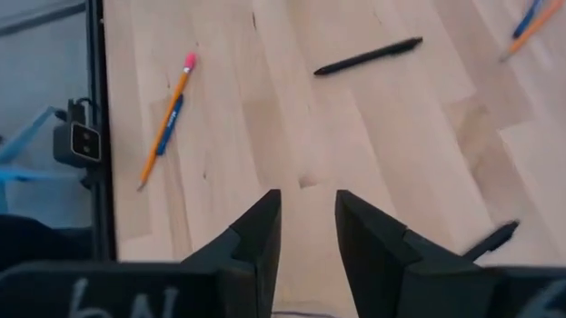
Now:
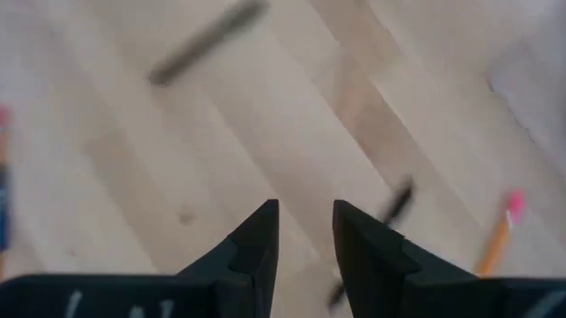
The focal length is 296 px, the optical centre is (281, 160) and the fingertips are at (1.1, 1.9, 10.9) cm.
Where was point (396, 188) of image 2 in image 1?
[498, 224]
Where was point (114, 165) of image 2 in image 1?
[263, 123]
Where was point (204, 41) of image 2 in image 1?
[369, 56]
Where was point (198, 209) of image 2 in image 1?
[319, 177]
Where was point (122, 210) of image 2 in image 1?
[256, 157]
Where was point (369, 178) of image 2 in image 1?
[475, 207]
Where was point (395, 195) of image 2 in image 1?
[495, 229]
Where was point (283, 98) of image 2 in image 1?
[416, 117]
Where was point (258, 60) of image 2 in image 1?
[404, 82]
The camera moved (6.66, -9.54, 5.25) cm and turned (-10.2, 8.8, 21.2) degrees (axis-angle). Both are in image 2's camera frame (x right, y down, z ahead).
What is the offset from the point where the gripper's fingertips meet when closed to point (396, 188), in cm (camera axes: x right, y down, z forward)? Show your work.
In image 1: (498, 224)
Lens distortion: small
With the camera's turn undone = (498, 224) rotated by (10.2, -8.8, -21.2) degrees = (434, 101)
Shift in y = 101 - 188 = -87 px
Pixels from centre = 101 - 160 = -59 px
Depth = (focal length * move down - pixels from centre * move ahead) / shift = (296 * (-9.54) - (-59) * 5.25) / (-87) = (-2823.84 - (-309.75)) / (-87) = -2514.09 / (-87) = 28.9 cm
Right of the camera = (x - centre x) * depth / focal length = (396 - 281) * 28.9 / 296 = 11.2 cm
Down from the camera = (y - centre y) * depth / focal length = (188 - 160) * 28.9 / 296 = 2.7 cm
Offset = (right, down, depth) - fingertips = (11.2, 2.7, 28.9) - (1.1, 1.9, 10.9) = (10.1, 0.8, 18.0) cm
Would closing now pinch that exact spot? no
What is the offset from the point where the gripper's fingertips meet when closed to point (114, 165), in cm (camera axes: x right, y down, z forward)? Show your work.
In image 1: (263, 123)
Lens distortion: small
With the camera's turn undone = (263, 123) rotated by (10.2, -8.8, -21.2) degrees = (193, 86)
Shift in x = 193 - 114 = 79 px
Pixels from centre = 193 - 281 = -88 px
Depth = (focal length * move right - pixels from centre * move ahead) / shift = (296 * 6.66 - (-88) * 5.25) / 79 = (1971.36 - (-462)) / 79 = 2433.36 / 79 = 30.8 cm
Right of the camera = (x - centre x) * depth / focal length = (114 - 281) * 30.8 / 296 = -17.4 cm
Down from the camera = (y - centre y) * depth / focal length = (165 - 160) * 30.8 / 296 = 0.5 cm
Offset = (right, down, depth) - fingertips = (-17.4, 0.5, 30.8) - (1.1, 1.9, 10.9) = (-18.5, -1.4, 19.9) cm
Would closing now pinch that exact spot? no
